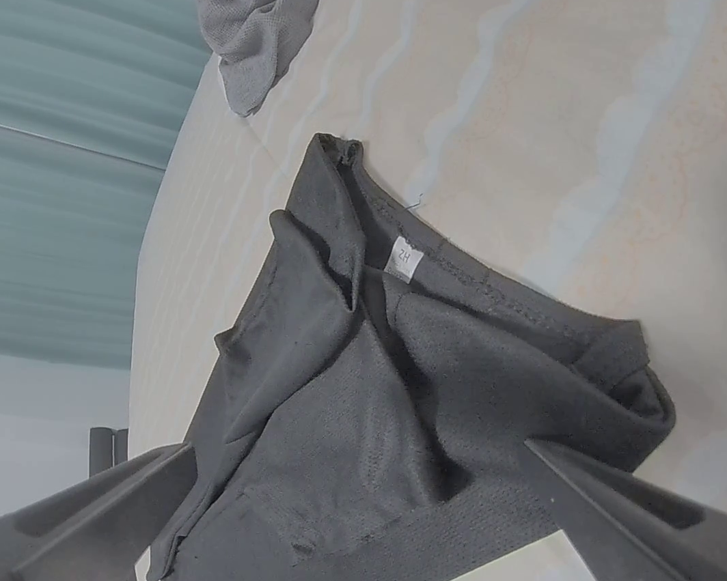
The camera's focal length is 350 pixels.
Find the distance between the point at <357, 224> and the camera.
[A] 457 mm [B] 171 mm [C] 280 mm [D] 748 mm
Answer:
B
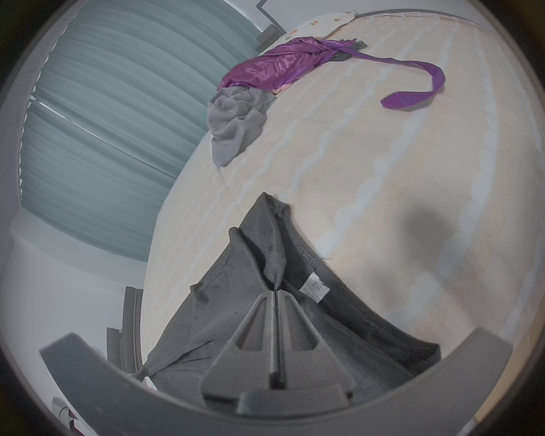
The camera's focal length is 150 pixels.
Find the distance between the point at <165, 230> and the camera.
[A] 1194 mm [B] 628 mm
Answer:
B
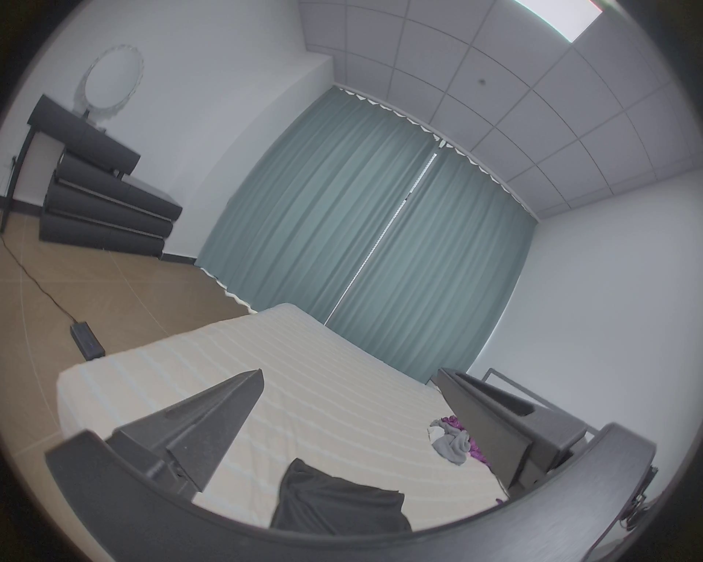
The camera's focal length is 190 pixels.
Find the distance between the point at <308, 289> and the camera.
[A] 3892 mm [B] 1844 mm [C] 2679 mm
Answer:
B
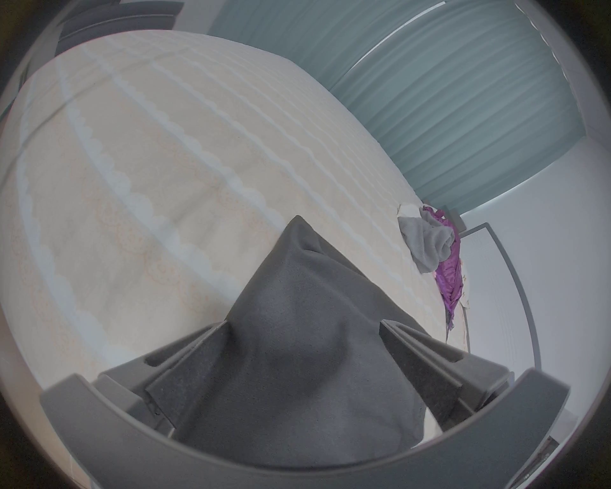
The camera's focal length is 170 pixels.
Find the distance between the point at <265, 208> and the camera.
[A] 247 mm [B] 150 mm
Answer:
B
